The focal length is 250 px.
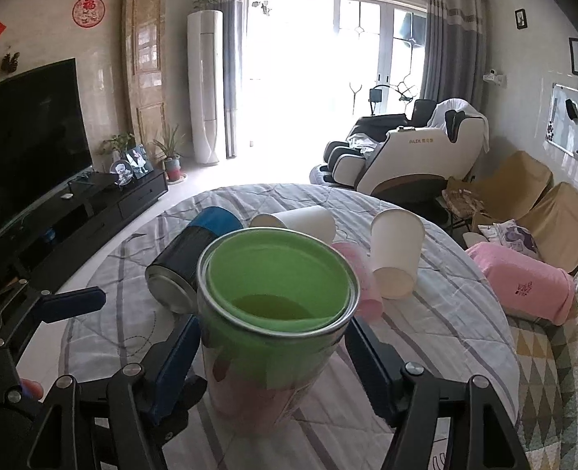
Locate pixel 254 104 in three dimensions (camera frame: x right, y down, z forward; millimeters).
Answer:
(-394, -1617, 2819)

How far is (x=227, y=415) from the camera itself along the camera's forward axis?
0.131 m

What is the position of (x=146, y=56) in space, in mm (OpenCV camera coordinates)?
(-1140, -1540, 1473)

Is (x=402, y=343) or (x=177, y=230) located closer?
(x=402, y=343)

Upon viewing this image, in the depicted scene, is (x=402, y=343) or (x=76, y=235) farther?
(x=76, y=235)

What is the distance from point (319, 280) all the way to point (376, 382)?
56mm

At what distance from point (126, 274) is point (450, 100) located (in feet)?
7.723

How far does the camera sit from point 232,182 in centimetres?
215.2

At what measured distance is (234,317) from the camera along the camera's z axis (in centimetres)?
8.4

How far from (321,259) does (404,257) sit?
0.535ft

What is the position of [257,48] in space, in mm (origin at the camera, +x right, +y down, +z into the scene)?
(-329, -2256, 2422)

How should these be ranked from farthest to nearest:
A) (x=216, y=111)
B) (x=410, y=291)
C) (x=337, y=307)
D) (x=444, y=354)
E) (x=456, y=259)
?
(x=216, y=111)
(x=456, y=259)
(x=410, y=291)
(x=444, y=354)
(x=337, y=307)

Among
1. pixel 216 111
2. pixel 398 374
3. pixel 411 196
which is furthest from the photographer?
pixel 216 111

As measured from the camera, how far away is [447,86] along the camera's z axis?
176.3 centimetres

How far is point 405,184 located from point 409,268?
61.85 inches

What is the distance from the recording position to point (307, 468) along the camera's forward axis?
117 mm

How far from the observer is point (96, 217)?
4.022 feet

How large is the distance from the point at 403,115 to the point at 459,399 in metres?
2.312

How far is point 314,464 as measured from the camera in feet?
0.395

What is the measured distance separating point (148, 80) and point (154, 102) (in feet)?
0.757

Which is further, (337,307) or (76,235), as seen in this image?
(76,235)

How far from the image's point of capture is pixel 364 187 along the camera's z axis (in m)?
1.639

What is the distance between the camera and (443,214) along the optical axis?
1809 mm
